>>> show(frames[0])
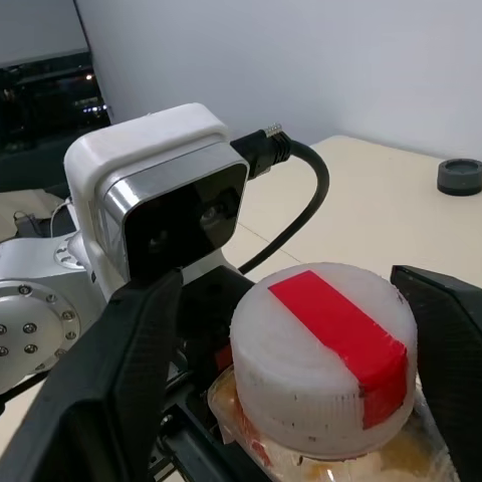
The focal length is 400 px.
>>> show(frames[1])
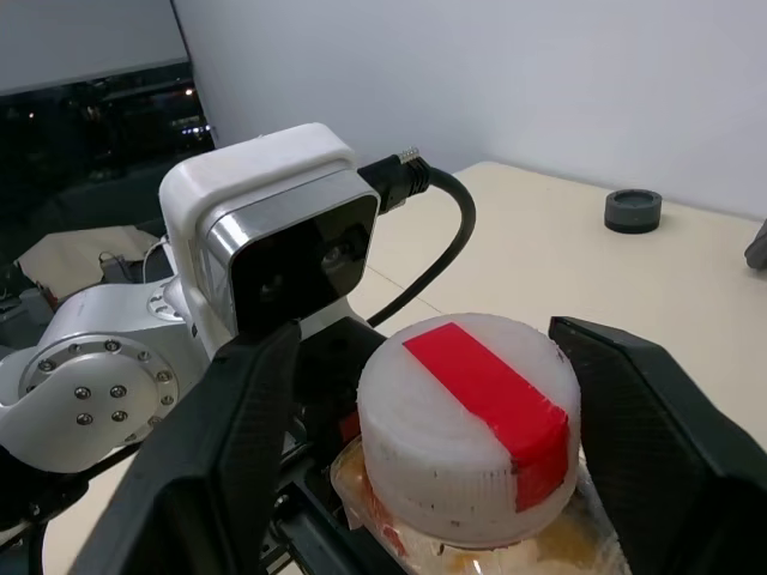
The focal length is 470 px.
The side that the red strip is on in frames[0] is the right.
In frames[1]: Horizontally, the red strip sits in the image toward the right.
